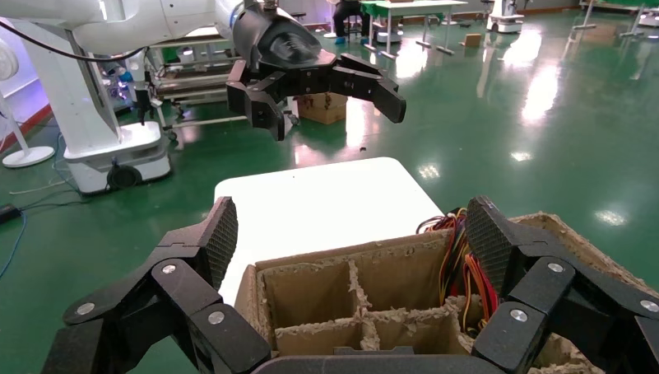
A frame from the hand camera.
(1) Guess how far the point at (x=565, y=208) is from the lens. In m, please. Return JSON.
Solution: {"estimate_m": 1.562}
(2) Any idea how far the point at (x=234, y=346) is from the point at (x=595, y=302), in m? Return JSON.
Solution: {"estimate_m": 0.091}
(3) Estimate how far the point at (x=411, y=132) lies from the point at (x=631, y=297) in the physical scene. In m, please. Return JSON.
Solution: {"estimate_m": 2.223}
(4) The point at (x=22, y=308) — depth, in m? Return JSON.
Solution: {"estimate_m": 1.189}
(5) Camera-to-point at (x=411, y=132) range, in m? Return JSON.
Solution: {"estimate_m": 2.237}
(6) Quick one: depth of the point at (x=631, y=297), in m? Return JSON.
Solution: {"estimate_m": 0.089}
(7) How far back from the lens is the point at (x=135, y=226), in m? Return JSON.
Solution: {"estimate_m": 1.545}
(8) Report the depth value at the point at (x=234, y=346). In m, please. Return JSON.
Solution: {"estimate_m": 0.074}
